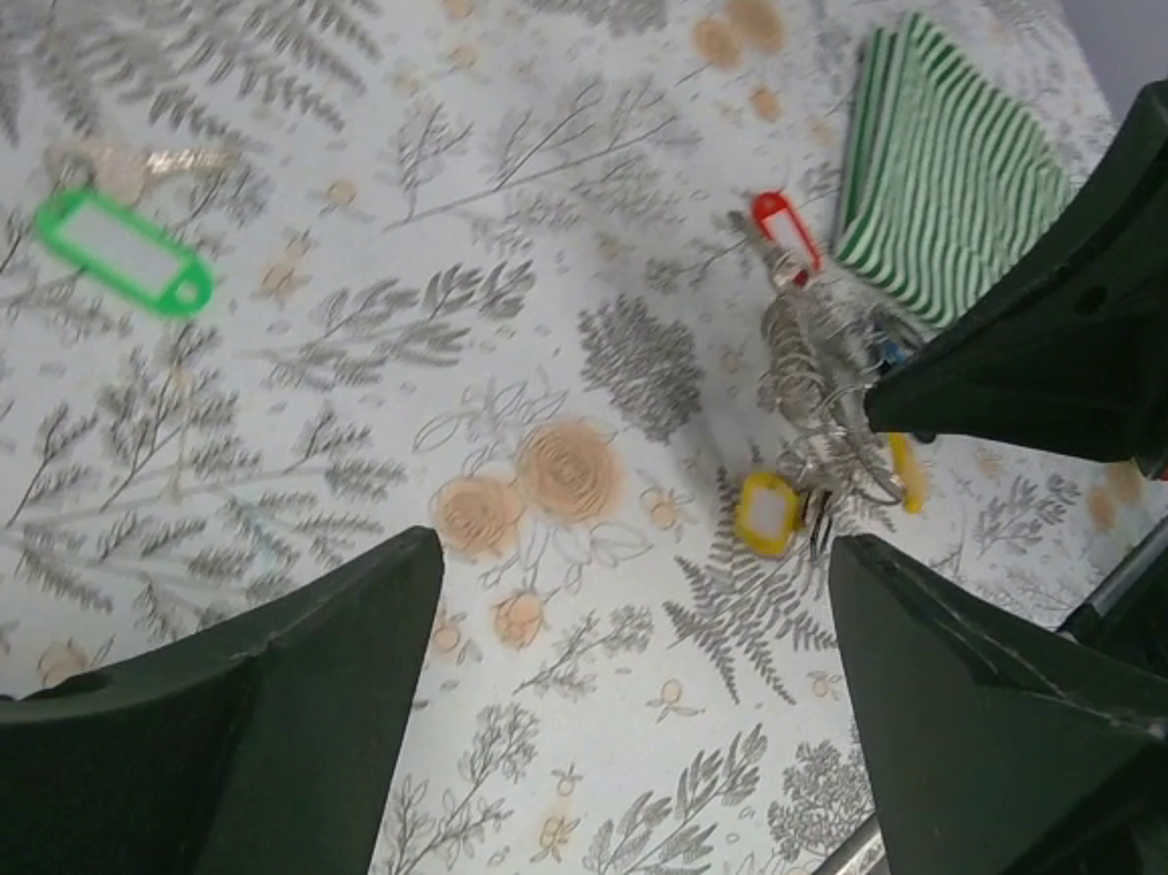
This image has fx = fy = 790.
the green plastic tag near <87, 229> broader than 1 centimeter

yes

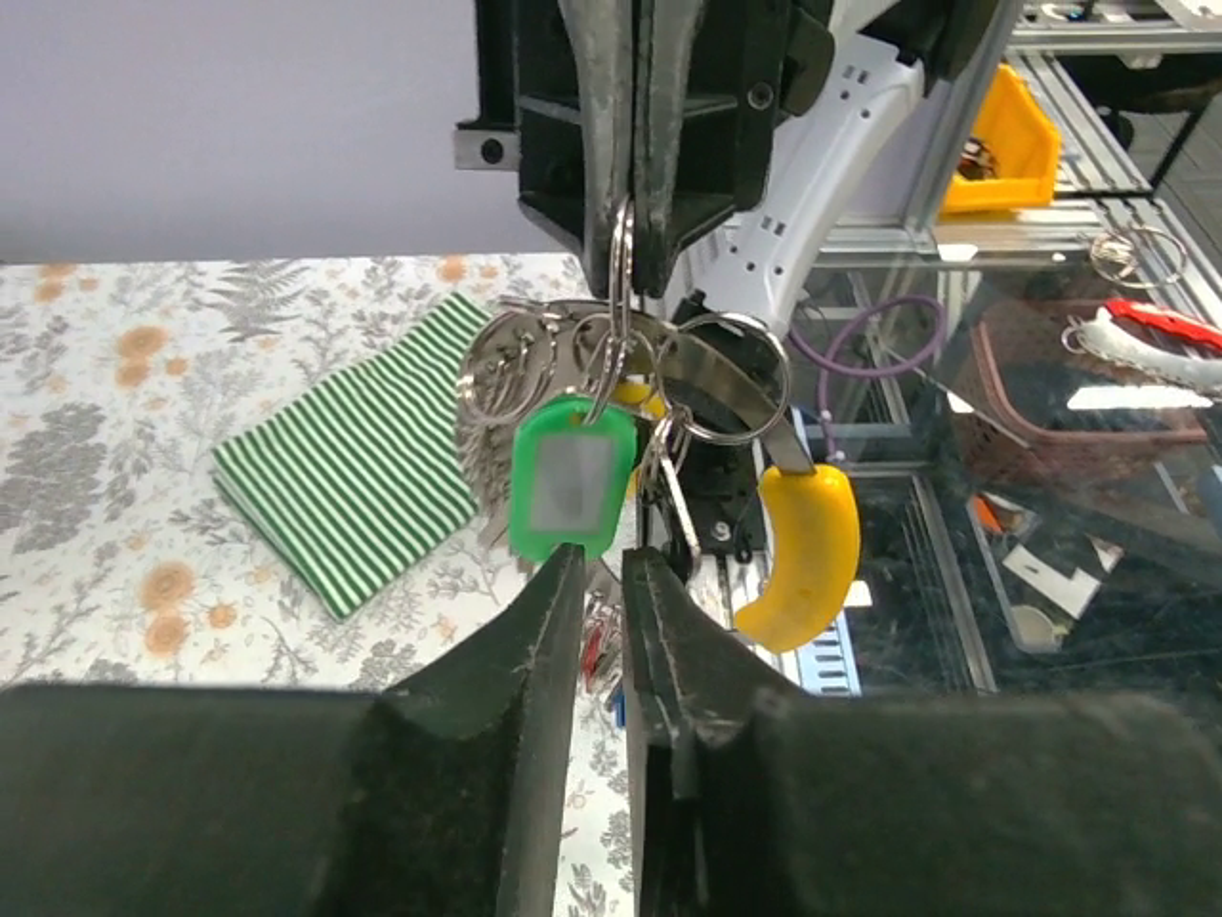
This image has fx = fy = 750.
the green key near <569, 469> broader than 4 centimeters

no

